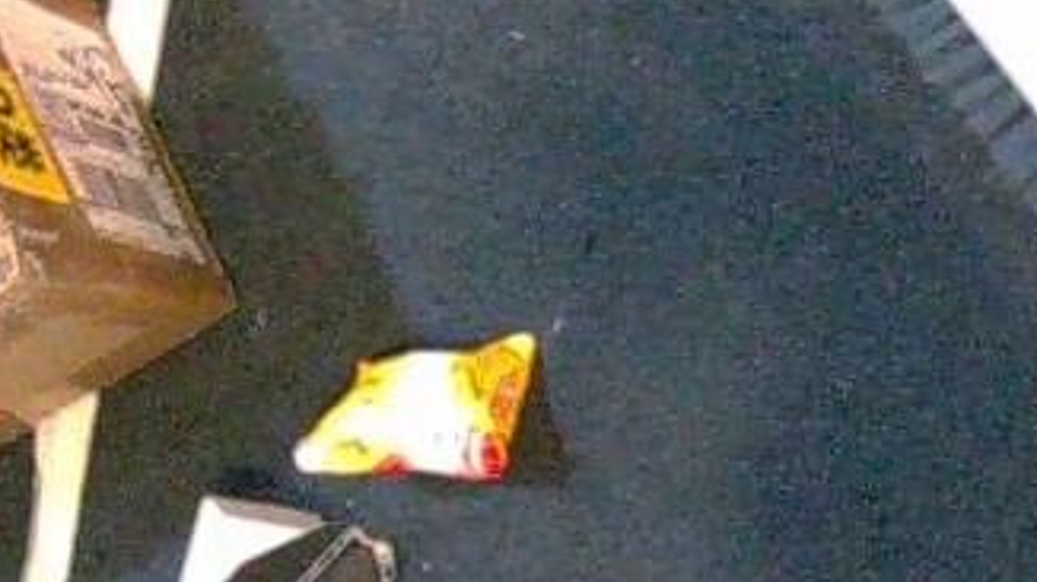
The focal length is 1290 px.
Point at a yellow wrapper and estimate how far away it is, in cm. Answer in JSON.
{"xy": [424, 415], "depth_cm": 65.1}
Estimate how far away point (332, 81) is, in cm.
71.0
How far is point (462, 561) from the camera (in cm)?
69.0
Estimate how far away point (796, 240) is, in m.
0.665
